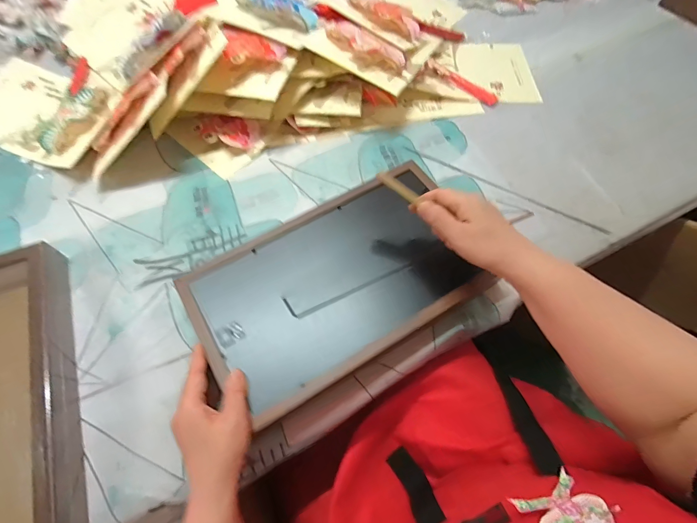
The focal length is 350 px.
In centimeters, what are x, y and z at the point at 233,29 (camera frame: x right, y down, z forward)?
(-17.5, -35.0, 54.7)

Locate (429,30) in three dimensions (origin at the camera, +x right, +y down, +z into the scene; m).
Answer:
(0.156, -0.445, 0.704)

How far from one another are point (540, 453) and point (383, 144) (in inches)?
18.87

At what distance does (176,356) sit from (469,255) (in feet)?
1.146

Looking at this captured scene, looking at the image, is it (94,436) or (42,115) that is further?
(42,115)

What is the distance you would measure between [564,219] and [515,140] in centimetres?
15.7

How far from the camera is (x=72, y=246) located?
1.539ft

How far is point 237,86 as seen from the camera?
20.78 inches

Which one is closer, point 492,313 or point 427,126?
point 492,313

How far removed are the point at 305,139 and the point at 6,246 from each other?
45.0 cm

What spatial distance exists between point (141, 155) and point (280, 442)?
0.485m

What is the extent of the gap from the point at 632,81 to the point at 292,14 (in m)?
0.630

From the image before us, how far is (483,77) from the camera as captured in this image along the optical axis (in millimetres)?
682

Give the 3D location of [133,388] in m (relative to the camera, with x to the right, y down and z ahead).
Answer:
(-0.243, 0.143, 0.381)

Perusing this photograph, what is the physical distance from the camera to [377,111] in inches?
23.82

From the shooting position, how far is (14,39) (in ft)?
2.211

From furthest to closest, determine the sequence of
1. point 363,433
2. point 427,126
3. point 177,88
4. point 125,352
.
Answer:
point 427,126, point 177,88, point 363,433, point 125,352

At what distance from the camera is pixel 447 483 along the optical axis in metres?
0.426

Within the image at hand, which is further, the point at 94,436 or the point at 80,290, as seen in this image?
the point at 80,290

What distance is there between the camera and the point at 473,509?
0.356 meters

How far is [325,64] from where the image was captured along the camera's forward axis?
22.21 inches

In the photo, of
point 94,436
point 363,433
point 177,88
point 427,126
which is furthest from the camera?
point 427,126

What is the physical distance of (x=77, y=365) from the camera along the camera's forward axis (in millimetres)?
396
